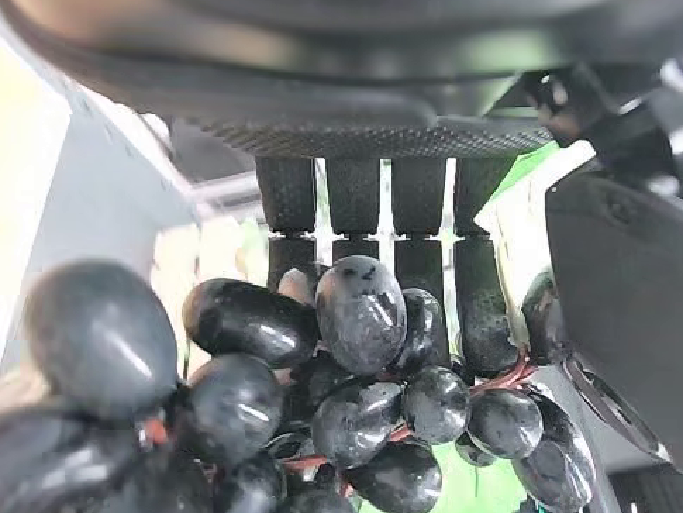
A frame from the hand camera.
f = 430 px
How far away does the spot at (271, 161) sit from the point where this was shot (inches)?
4.4 in
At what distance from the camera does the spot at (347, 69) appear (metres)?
0.056 m
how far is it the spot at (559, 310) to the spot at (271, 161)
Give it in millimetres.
77 mm
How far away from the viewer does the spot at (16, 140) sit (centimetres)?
39.9 cm
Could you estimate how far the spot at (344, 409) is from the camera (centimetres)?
8.1 cm
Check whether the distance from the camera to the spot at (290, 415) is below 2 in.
no
